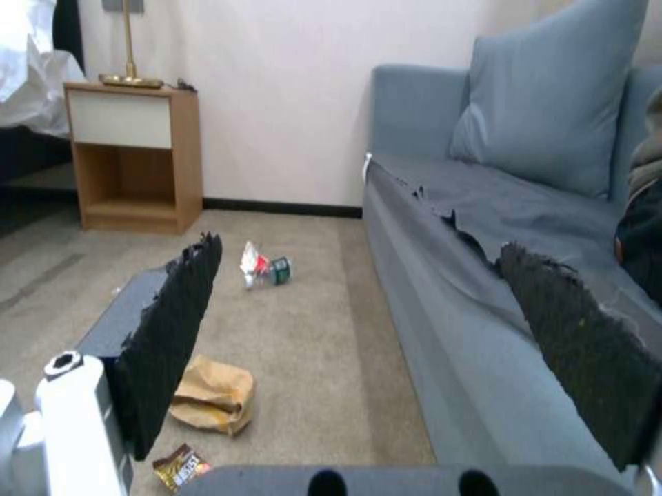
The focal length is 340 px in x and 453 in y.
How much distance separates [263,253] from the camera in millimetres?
1351

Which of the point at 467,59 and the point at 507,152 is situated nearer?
the point at 507,152

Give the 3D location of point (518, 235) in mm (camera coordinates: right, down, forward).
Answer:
(359, -23, 644)

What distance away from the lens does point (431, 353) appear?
61.2 cm

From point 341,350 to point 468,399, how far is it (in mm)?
467

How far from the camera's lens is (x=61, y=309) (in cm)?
93.2

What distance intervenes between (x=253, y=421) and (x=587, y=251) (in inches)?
26.98

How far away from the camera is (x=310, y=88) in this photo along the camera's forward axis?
1634mm

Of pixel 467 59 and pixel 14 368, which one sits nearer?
pixel 14 368

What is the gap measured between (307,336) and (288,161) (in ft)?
3.107

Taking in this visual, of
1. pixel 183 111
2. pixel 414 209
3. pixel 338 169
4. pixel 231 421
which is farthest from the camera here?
pixel 338 169

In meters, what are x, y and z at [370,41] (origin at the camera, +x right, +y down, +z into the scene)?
(0.186, -0.751, 1.594)

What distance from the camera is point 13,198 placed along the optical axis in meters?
1.644

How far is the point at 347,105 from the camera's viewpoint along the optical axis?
1.661m

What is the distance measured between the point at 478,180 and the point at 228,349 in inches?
32.43

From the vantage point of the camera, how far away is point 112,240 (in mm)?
1326

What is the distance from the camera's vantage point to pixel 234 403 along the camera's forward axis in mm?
648

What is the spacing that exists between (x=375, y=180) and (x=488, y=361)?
2.778 feet

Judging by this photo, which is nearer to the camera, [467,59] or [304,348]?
[304,348]

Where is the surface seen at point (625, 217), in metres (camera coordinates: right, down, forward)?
(0.562, -0.049, 0.637)

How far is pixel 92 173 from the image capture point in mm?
1409

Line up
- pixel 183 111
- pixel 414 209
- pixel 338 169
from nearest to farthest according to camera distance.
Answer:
1. pixel 414 209
2. pixel 183 111
3. pixel 338 169

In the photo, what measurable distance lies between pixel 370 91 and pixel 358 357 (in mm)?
1072
